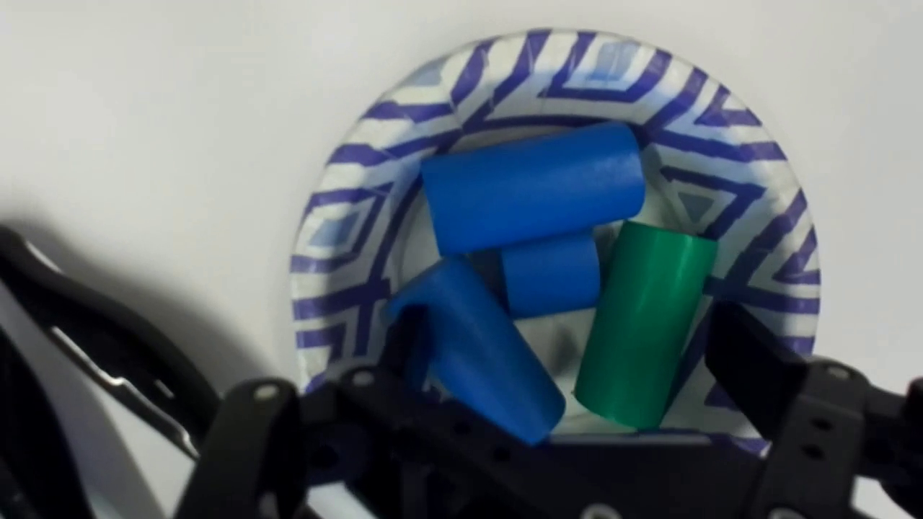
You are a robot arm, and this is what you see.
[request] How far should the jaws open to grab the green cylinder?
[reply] 2.9 cm.
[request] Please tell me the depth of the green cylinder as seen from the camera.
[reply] 16.0 cm.
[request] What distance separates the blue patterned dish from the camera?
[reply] 14.2 cm.
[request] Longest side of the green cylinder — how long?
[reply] 6.1 cm.
